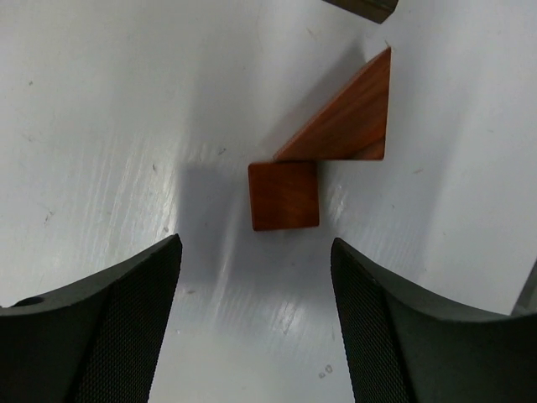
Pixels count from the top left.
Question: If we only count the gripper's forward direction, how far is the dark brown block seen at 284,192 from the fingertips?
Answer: 1.3 cm

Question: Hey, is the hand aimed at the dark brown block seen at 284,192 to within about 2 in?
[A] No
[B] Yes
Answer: [B] Yes

